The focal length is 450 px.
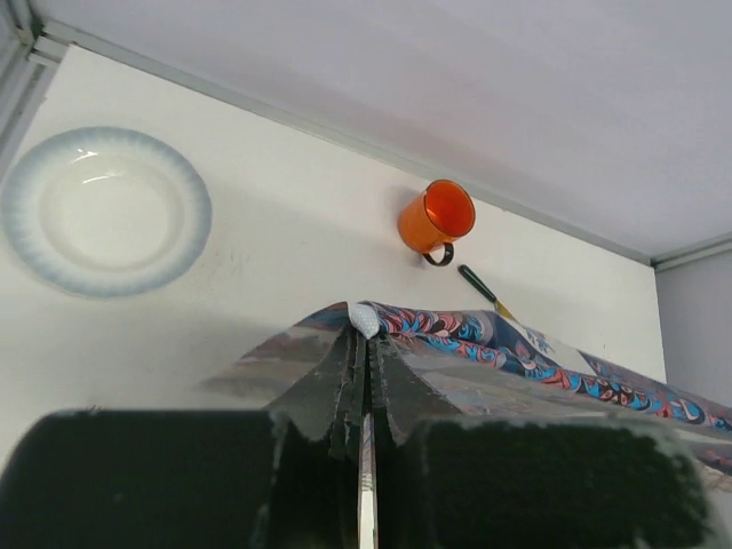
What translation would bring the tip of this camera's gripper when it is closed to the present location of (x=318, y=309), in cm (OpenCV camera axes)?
(-6.5, 2.3, 45.9)

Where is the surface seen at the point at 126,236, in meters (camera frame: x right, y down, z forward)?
(-0.283, -0.050, 0.524)

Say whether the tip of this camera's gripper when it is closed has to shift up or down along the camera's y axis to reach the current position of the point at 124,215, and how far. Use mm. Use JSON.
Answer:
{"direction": "up", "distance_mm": 94}

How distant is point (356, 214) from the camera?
0.678 m

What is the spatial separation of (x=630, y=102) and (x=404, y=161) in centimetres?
33.0

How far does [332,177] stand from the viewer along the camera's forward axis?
2.231ft

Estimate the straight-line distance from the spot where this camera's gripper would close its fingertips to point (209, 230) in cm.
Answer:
44.7

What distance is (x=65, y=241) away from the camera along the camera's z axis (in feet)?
1.616

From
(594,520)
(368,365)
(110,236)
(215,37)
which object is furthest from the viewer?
(215,37)

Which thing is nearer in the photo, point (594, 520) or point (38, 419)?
point (594, 520)

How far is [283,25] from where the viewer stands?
54.3 centimetres

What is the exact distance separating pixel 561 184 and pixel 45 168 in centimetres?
74.7

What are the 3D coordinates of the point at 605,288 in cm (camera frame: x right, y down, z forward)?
(46.5, 1.9, 86.7)

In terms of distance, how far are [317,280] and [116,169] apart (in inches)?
11.10

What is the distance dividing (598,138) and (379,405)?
70.8 centimetres

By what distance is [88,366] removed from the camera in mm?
482

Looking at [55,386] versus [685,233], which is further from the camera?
[685,233]

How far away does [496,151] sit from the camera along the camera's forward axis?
71.1 cm

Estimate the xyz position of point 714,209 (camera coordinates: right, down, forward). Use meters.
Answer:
(0.614, -0.122, 0.783)

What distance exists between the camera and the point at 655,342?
0.885 meters

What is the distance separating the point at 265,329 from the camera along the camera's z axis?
57.2 centimetres

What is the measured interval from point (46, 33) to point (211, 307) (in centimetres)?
42.1

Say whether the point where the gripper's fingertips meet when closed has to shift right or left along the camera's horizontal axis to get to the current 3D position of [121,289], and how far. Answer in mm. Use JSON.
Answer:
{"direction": "left", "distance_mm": 267}

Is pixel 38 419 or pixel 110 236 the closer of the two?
pixel 38 419

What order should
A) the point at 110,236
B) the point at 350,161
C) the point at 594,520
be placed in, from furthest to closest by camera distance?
1. the point at 350,161
2. the point at 110,236
3. the point at 594,520

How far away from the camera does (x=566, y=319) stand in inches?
31.44

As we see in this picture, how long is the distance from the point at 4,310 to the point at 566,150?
76.1 cm
